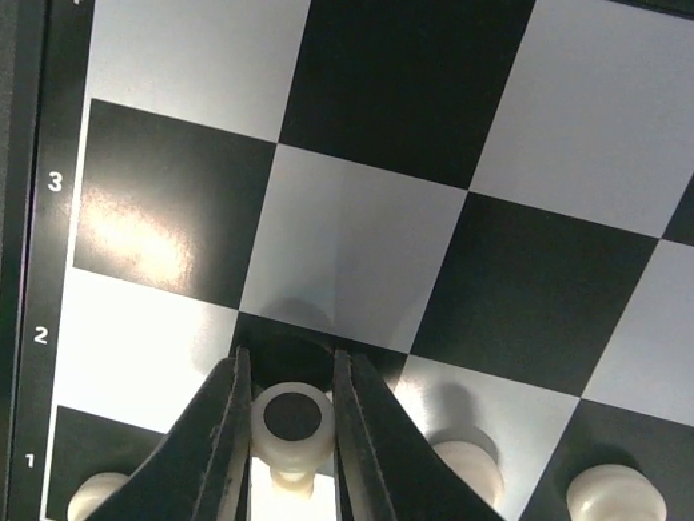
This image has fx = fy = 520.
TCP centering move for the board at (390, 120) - 1.5 centimeters right, 4.7 centimeters up
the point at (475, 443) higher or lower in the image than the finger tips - lower
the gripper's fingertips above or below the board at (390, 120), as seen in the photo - below
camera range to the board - 8.1 centimeters
